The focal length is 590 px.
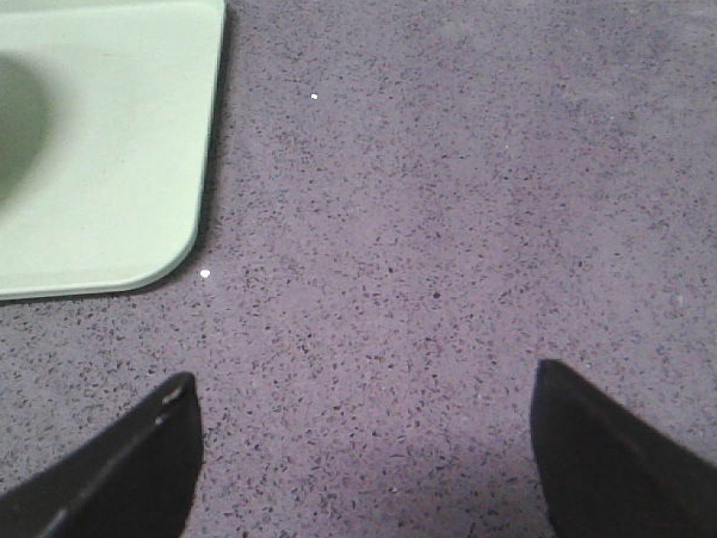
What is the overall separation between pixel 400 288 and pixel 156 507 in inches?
8.15

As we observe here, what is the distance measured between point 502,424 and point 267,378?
0.105 m

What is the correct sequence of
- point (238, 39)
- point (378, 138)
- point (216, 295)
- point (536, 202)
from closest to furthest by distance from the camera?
1. point (216, 295)
2. point (536, 202)
3. point (378, 138)
4. point (238, 39)

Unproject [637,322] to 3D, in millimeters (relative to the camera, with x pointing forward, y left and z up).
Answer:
(274, -129, -25)

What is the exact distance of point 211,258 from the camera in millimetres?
307

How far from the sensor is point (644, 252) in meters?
0.296

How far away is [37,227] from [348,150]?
17.7cm

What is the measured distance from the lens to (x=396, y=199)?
323 millimetres

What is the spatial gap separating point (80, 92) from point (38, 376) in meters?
0.203

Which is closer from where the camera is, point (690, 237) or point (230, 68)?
point (690, 237)

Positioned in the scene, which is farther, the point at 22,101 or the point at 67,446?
the point at 22,101

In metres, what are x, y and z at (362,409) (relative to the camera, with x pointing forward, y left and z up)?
(0.258, -0.002, -0.061)

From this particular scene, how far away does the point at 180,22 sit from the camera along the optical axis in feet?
1.399

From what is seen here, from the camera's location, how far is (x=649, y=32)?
39.5 centimetres

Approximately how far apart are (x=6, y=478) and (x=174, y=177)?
17.1 centimetres

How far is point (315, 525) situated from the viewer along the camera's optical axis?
0.233 meters

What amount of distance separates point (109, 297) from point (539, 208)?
0.228 meters

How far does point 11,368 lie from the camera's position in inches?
10.95

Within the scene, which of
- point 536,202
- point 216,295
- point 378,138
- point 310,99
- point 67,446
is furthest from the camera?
point 310,99

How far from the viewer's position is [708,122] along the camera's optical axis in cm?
34.4

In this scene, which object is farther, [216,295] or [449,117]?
[449,117]

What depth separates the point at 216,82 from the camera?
0.373 m

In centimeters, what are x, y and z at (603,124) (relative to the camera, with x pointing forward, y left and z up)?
(34.8, -14.5, 8.6)
